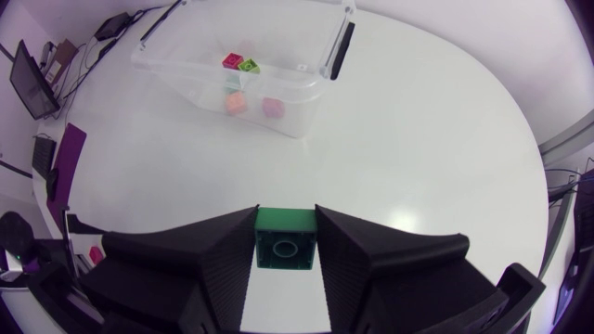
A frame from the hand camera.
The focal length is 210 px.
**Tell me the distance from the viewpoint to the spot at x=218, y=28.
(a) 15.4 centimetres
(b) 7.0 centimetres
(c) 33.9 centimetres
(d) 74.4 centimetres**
(c)

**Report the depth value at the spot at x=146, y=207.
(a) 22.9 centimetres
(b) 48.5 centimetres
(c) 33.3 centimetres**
(c)

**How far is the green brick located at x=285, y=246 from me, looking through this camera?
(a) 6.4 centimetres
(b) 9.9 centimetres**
(b)

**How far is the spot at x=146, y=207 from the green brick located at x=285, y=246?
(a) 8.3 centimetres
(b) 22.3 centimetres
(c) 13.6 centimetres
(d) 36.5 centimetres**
(d)

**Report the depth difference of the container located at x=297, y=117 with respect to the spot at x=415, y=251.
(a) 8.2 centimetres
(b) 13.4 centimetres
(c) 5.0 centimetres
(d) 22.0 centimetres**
(d)

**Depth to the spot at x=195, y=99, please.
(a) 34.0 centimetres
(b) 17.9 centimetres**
(a)

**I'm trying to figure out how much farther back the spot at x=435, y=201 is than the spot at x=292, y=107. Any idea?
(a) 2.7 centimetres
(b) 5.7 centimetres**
(b)

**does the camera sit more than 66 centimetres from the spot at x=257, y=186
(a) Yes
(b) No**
(b)

